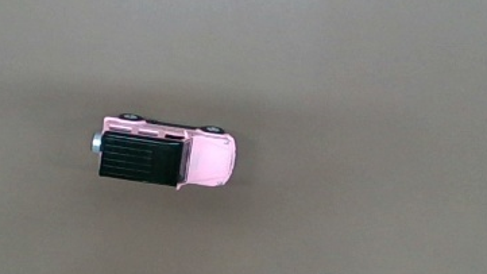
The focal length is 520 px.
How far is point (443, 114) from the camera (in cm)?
50.9
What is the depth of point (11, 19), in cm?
49.4
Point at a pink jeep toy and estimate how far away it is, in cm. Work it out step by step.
Location: (140, 150)
Edge pixels: (92, 141), (233, 163)
Span in the image = sqrt((233 - 92)**2 + (163 - 141)**2) = 143 px
Actual span ~ 13.0 cm
Depth = focal length * actual span / span in the image = 520 * 13.0 / 143 = 47.3 cm
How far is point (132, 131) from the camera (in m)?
0.466
